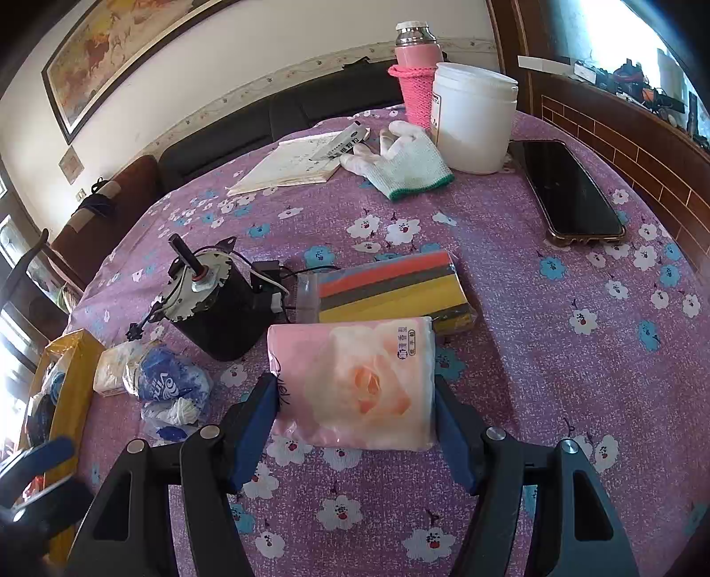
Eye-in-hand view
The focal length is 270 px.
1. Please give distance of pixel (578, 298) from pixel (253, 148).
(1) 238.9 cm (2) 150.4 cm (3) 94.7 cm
(2) 150.4 cm
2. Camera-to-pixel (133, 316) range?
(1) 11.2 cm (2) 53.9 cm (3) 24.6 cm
(3) 24.6 cm
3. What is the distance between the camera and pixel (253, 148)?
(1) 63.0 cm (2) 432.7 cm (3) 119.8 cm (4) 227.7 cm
(3) 119.8 cm
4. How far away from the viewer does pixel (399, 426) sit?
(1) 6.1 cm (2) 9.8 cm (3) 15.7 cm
(2) 9.8 cm
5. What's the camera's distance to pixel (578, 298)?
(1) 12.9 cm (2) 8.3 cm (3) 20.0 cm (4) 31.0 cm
(1) 12.9 cm
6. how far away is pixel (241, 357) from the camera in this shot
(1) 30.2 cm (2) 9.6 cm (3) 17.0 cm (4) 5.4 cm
(3) 17.0 cm
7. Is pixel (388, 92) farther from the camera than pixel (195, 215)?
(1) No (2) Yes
(2) Yes
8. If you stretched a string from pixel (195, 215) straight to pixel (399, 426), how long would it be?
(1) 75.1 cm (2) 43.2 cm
(2) 43.2 cm
